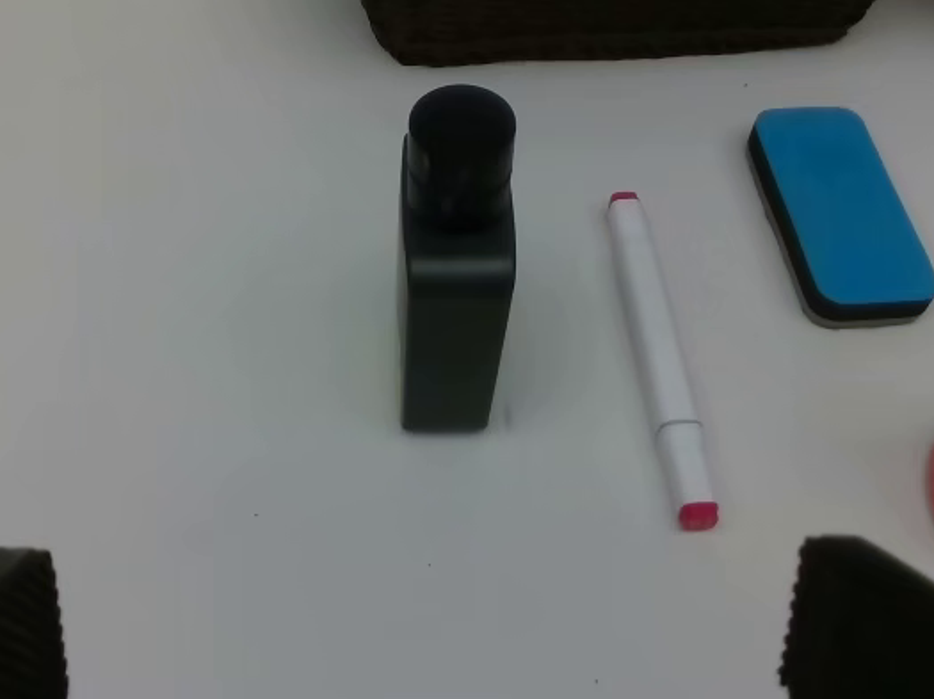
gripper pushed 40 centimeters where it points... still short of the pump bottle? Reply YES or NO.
NO
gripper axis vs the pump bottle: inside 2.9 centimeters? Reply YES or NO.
NO
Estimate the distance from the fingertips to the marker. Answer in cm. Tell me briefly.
Around 31 centimeters to the marker.
